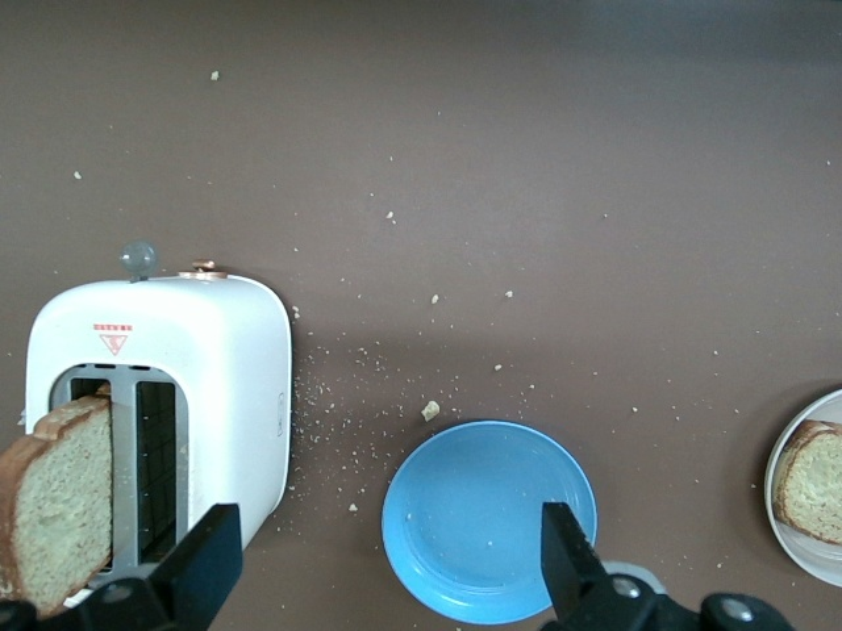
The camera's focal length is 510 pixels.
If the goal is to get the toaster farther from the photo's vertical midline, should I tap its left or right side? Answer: Right.
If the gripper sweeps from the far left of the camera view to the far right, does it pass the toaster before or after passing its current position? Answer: Before.
